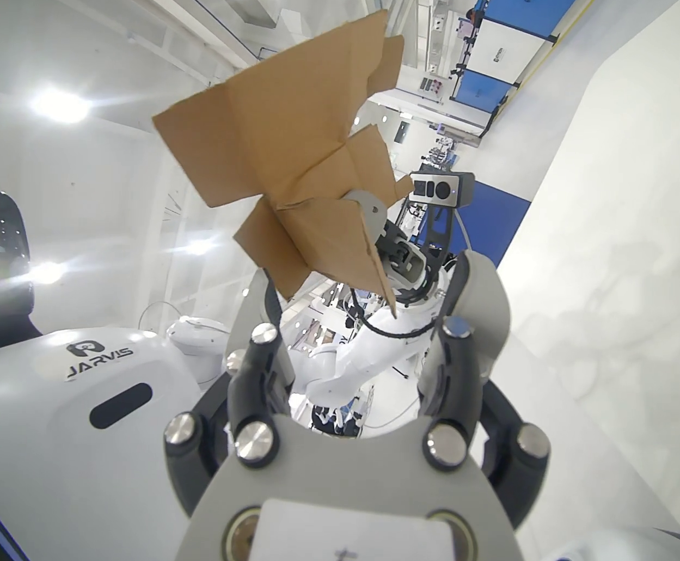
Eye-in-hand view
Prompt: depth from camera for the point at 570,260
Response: It's 39.2 cm away.

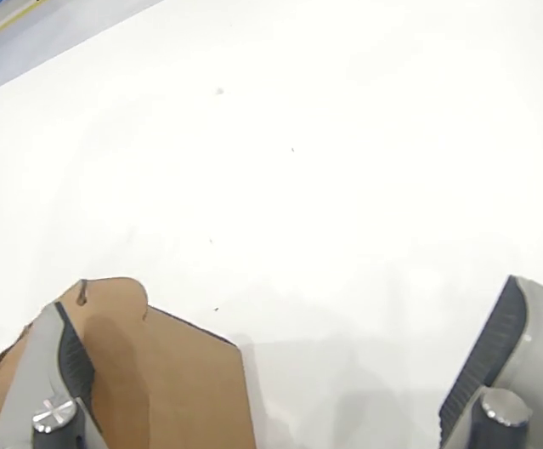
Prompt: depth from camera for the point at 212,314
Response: It's 23.0 cm away.

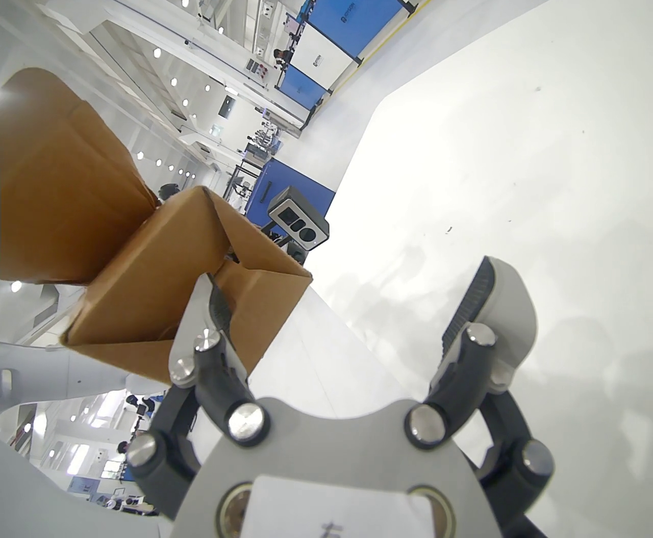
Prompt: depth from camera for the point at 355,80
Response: It's 398.1 cm away.

